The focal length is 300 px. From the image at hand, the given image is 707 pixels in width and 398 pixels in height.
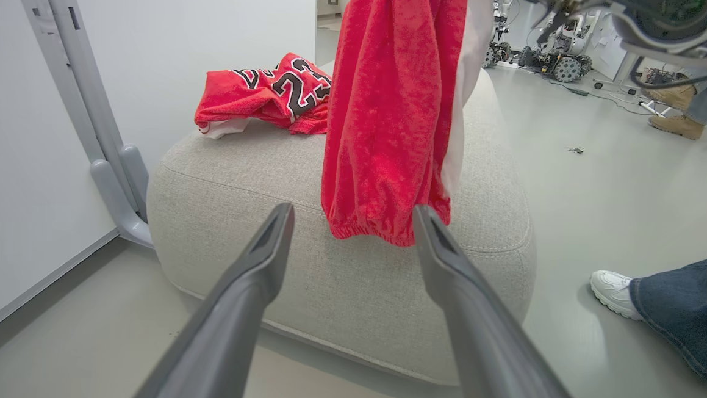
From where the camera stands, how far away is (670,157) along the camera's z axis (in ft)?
4.796

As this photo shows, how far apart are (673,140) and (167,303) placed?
2566mm

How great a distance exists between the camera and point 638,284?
0.619 m

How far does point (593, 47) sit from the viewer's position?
261.2cm

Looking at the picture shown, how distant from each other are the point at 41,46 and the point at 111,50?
12.4cm

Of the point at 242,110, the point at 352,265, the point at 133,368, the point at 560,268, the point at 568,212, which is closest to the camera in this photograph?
the point at 352,265

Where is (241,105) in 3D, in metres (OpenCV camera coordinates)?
(-0.148, -0.124, 0.399)

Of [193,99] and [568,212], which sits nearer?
[193,99]

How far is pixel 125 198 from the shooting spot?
651 mm

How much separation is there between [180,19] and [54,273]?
62.3 cm

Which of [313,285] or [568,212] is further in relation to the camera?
[568,212]

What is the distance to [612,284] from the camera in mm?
655

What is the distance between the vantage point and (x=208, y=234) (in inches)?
15.88

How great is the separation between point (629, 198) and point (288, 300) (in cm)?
130.4

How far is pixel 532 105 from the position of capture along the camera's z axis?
6.528 feet

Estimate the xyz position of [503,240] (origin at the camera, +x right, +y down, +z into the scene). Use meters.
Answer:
(0.167, 0.047, 0.332)

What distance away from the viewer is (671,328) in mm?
544

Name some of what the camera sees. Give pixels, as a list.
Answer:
- gathered hem (374, 231)
